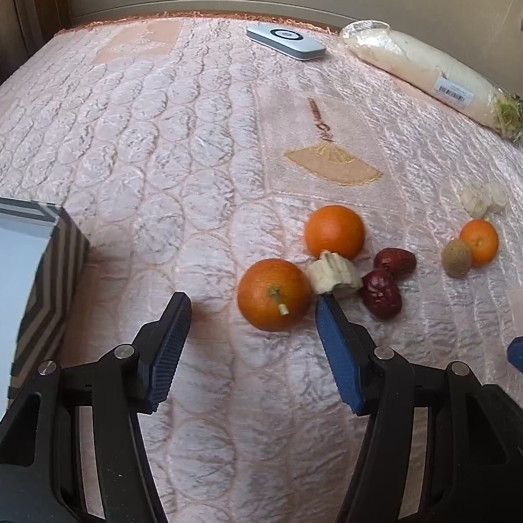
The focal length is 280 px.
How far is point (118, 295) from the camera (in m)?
0.12
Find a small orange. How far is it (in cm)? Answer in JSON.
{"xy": [479, 242], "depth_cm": 14.2}
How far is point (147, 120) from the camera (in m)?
0.19
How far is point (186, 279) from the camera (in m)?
0.13
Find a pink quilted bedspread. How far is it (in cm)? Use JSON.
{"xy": [167, 144], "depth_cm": 17.9}
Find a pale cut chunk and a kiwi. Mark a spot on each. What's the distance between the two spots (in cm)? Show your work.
Pale cut chunk: at (334, 276), depth ~ 11.8 cm
Kiwi: at (457, 258), depth ~ 14.2 cm
Gap across the image ~ 9.6 cm
Depth gap = 14.2 - 11.8 = 2.4 cm
Straight-line distance = sqrt(gap across the image**2 + depth gap**2) = sqrt(9.6**2 + 2.4**2) = 9.9 cm
